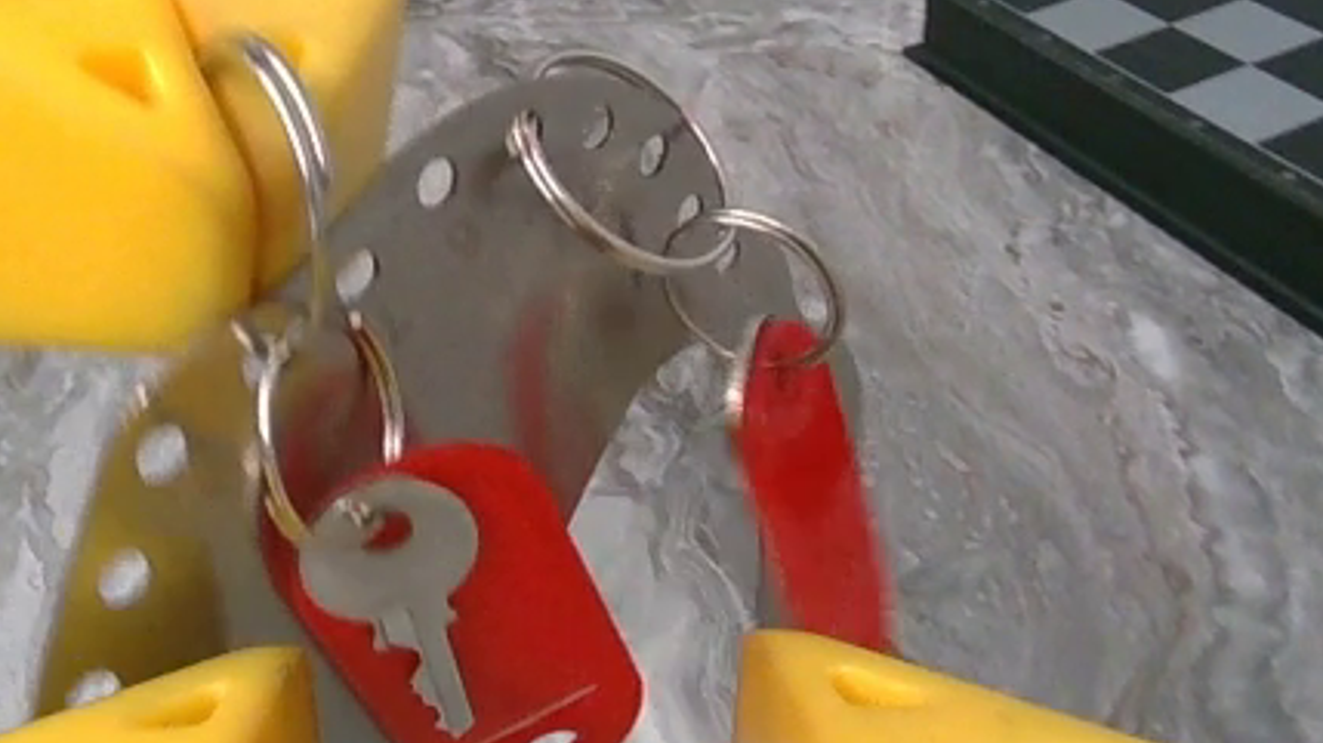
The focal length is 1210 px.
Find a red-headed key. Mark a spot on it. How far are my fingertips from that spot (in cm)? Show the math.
Where the fingertips would meet: at (526, 697), depth ≈ 9.3 cm
Red-headed key: at (464, 624), depth ≈ 9.9 cm
Forward = object depth − fingertip depth = 9.9 − 9.3 = 0.6 cm
Right of the fingertips ≈ -0.5 cm
Down from the fingertips ≈ -0.4 cm
Distance = √(forward² + right² + down²) = √(0.6² + (-0.5)² + (-0.4)²) = 0.9 cm
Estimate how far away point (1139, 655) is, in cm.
32.4
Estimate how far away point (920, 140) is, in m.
0.525
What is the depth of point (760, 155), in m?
0.533
